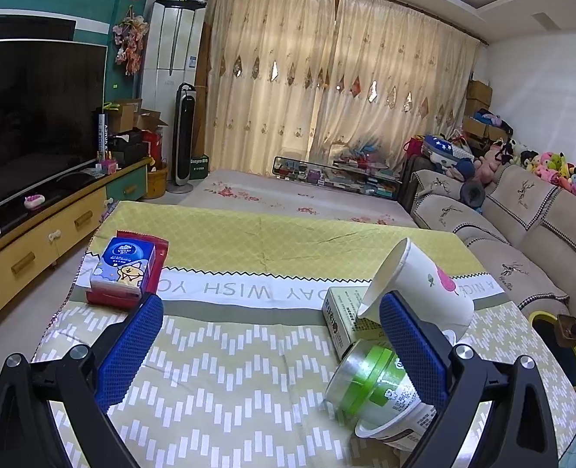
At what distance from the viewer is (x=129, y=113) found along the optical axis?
62.26 inches

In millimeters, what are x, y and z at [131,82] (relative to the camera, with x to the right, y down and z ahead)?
(-1419, -1390, 1841)

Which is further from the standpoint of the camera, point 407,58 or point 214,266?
point 407,58

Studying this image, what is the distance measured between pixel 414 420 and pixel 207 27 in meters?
3.09

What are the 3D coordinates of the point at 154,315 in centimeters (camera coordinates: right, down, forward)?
(-5.3, 3.4, 9.4)

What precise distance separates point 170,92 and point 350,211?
190.3cm

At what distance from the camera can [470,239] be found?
131.5 cm

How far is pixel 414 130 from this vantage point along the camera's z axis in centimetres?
253.1

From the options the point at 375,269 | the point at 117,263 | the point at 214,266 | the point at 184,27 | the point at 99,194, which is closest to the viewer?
the point at 117,263

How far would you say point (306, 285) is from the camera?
1.001 feet

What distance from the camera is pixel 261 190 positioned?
2145 millimetres

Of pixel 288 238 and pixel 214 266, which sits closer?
pixel 214 266

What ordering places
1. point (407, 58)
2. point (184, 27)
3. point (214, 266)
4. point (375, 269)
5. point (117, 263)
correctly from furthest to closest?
1. point (407, 58)
2. point (184, 27)
3. point (375, 269)
4. point (214, 266)
5. point (117, 263)

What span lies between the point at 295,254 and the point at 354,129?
2665mm

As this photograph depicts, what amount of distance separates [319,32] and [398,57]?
0.88 m

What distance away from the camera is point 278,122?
2.63 m

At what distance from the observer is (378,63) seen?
2235mm

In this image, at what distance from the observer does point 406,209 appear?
2281mm

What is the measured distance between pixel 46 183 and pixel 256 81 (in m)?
2.16

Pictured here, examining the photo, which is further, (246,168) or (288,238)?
(246,168)

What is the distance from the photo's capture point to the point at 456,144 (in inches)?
89.54

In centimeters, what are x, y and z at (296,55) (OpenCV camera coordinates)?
(12.0, -181.4, 228.4)

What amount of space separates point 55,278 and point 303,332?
152.4 cm
